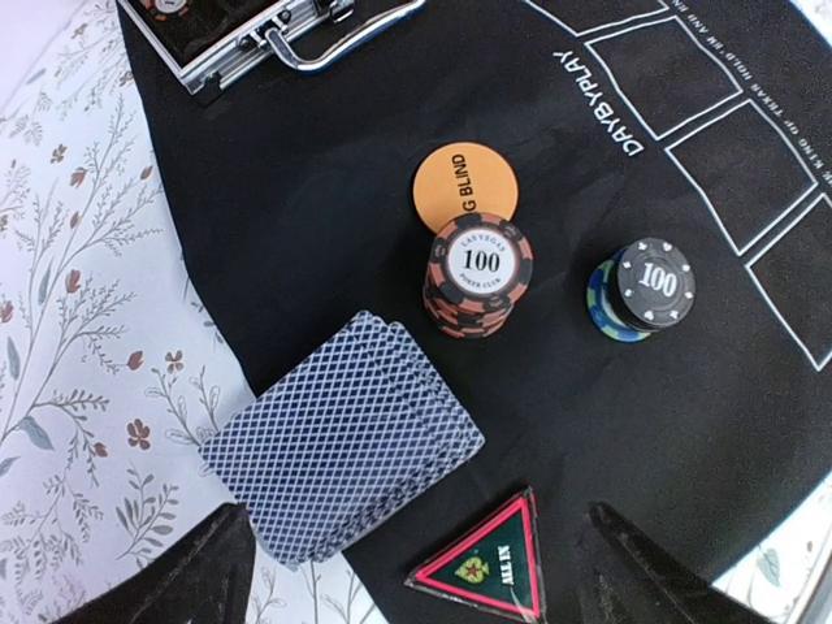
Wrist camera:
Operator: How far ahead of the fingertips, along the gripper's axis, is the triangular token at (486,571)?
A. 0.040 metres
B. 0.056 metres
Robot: A. 0.040 metres
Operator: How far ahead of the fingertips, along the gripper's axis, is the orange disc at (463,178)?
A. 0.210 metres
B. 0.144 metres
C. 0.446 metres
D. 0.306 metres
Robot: B. 0.144 metres
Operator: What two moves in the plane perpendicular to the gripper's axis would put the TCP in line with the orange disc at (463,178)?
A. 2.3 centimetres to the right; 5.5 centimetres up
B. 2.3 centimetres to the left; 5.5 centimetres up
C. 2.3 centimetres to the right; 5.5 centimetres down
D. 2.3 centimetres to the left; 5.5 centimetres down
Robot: A. 2.3 centimetres to the right; 5.5 centimetres up
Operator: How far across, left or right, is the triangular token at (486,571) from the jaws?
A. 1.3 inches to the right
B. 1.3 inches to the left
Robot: A. 1.3 inches to the right
